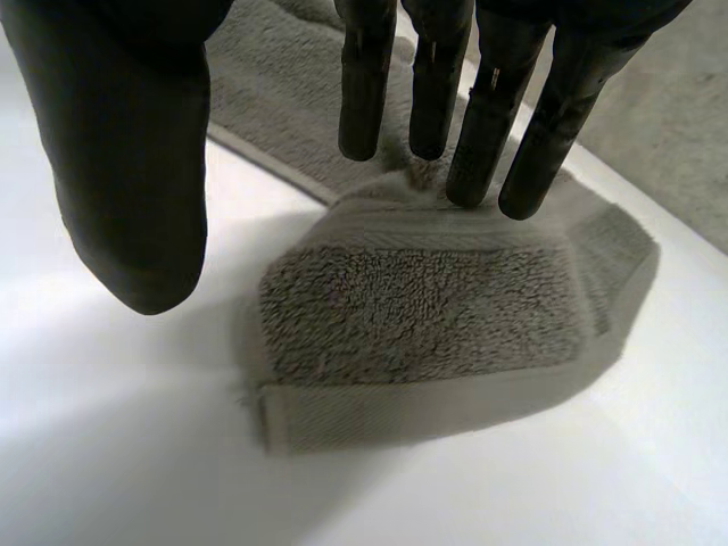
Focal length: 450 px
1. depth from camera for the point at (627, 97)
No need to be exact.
629 mm
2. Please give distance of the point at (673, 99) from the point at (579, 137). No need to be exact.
124 mm
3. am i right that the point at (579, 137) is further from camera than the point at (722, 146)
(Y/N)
Y
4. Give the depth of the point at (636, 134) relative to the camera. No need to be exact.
630 mm
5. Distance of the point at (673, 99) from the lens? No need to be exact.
594 mm
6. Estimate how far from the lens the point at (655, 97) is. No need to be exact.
607 mm
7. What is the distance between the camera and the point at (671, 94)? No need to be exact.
595 mm
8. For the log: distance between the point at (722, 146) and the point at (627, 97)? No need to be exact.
136 mm
